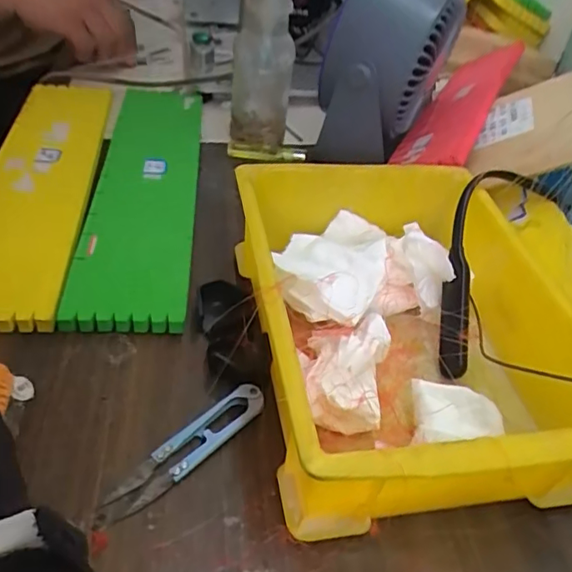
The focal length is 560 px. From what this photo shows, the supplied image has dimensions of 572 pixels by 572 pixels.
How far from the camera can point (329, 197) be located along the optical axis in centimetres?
41.3

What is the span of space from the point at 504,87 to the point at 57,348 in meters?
0.476

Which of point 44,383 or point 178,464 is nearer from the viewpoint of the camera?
point 178,464

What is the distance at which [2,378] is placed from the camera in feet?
1.036

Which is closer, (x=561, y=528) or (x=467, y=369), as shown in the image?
(x=561, y=528)

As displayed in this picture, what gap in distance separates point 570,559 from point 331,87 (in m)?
0.388

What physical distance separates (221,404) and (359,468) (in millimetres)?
118

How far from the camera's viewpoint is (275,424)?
31.3cm

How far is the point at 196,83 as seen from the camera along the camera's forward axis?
0.610 m

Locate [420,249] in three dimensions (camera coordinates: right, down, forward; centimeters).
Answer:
(9.1, -2.5, 37.6)

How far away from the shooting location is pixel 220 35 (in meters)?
0.680

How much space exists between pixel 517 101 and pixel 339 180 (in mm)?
219

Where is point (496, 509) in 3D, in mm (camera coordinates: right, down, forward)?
(112, 119, 296)

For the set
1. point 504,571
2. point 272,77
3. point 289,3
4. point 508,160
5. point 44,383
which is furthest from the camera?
point 272,77

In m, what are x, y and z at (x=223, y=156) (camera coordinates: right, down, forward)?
(-0.064, -0.134, 0.573)

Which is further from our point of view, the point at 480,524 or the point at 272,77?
the point at 272,77

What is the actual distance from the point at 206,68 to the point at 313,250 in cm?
37.3

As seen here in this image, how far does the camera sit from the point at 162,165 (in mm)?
512

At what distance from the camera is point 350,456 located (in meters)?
0.227

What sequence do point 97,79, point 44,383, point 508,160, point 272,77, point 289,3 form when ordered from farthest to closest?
point 97,79 → point 272,77 → point 289,3 → point 508,160 → point 44,383

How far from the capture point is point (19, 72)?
0.675 m

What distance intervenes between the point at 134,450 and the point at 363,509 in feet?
0.406

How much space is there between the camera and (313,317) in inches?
13.77
